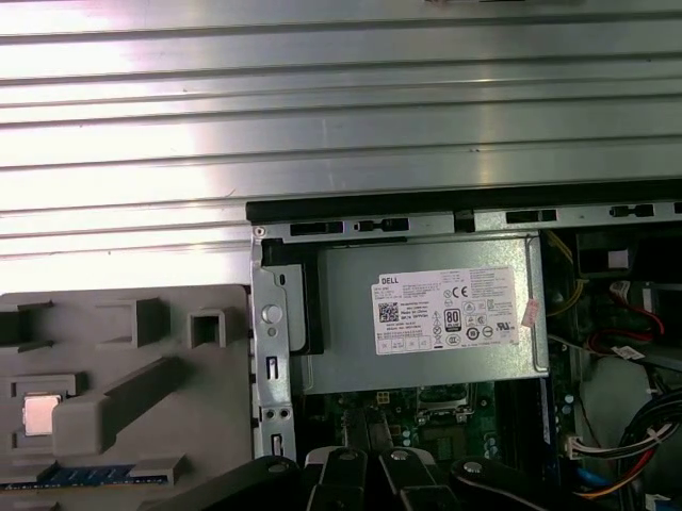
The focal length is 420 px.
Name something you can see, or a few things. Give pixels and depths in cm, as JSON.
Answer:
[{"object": "cpu", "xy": [42, 412], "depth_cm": 35.0}]

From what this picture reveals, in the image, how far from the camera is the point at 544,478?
1.153 ft

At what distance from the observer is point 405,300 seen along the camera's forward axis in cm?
22.4

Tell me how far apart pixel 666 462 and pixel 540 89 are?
1.196ft

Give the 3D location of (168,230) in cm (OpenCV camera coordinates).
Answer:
(-15.6, -2.7, 37.9)

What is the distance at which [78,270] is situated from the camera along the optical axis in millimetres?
375

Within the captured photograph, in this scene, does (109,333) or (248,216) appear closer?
(248,216)

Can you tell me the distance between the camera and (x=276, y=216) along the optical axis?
0.212 metres

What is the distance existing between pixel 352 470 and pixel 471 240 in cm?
15.3

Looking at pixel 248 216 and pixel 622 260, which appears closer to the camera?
pixel 248 216

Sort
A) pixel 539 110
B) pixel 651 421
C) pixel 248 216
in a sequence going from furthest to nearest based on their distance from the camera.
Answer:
pixel 539 110
pixel 651 421
pixel 248 216

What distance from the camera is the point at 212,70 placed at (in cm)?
38.6

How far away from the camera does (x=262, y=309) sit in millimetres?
209

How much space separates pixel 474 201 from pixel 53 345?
14.54 inches

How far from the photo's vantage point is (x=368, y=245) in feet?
0.734

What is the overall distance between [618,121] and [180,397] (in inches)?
18.83

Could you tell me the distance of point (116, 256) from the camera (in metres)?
0.377

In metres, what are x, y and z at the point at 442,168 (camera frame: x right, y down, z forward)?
(0.094, -0.085, 0.390)
